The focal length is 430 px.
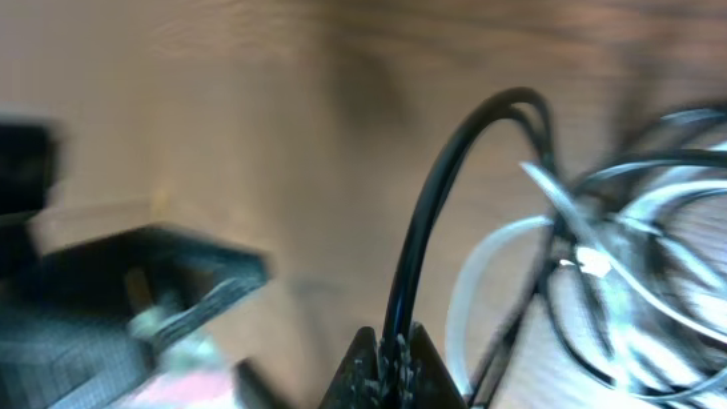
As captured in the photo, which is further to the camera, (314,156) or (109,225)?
(109,225)

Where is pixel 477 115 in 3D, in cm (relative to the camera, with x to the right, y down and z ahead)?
(5.9, -4.6, 22.2)

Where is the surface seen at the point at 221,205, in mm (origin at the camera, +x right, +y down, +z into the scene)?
(-182, 2, 562)

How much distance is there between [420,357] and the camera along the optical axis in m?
0.076

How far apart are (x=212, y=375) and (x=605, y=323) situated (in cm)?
98.2

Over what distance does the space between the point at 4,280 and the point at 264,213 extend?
11.21 inches

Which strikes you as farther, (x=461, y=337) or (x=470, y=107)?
(x=461, y=337)

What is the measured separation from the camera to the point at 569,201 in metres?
0.193

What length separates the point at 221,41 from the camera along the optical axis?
473mm

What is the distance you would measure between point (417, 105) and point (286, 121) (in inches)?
6.44

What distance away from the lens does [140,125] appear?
0.766 metres

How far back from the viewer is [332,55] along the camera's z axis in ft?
1.045

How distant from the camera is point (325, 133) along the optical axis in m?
0.343

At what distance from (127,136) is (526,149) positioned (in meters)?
0.740

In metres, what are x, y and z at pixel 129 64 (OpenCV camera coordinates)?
(-0.389, -0.233, 0.733)

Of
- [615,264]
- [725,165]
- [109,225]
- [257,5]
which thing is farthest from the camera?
[109,225]

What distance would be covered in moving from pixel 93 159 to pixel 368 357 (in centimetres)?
80.5

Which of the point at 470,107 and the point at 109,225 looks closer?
the point at 470,107

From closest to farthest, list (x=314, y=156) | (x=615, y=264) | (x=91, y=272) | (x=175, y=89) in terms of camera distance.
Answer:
(x=615, y=264) < (x=91, y=272) < (x=314, y=156) < (x=175, y=89)

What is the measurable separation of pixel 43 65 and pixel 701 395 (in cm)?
84.3

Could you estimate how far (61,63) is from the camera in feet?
2.222

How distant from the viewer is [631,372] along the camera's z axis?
18.3cm

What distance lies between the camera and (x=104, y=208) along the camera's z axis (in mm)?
763
